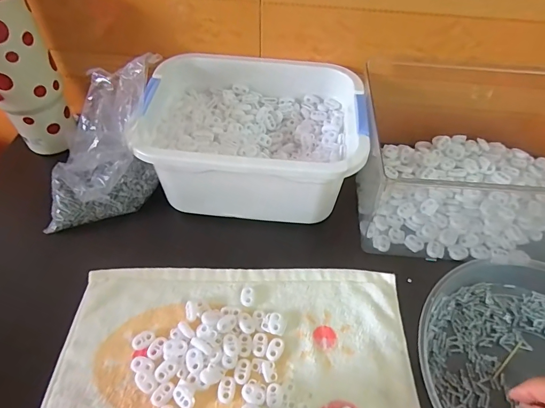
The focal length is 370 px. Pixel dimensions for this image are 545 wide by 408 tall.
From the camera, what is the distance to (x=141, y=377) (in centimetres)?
34.1

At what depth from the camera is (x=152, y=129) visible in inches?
16.97

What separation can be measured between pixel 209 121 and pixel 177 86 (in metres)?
0.07

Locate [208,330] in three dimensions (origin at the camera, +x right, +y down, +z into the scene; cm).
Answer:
(-6.2, 12.2, 36.2)

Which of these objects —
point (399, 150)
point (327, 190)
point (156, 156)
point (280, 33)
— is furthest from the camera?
point (399, 150)

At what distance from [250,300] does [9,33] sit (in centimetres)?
38.8

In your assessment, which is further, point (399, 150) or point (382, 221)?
point (399, 150)

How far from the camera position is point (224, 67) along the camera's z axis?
486 millimetres

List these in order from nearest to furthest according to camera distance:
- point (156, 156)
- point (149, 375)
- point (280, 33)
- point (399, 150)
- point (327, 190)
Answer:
point (149, 375) → point (156, 156) → point (327, 190) → point (280, 33) → point (399, 150)

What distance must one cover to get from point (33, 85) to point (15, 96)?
0.03m

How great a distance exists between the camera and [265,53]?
48.4 cm

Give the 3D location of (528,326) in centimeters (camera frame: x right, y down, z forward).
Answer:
(26.8, 12.8, 39.2)

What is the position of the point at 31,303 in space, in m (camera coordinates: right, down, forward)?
(-0.378, 0.156, 0.587)

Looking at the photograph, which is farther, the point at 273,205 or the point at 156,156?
the point at 273,205

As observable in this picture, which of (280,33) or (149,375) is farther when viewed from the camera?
(280,33)

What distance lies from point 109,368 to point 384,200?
359 mm

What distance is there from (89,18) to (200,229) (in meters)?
0.31

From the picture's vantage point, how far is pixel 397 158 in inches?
20.27

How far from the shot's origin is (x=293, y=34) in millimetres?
462

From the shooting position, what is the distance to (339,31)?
453 mm

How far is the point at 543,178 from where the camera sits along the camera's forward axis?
510 millimetres

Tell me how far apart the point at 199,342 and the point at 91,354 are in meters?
0.10

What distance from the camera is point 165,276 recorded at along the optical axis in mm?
413
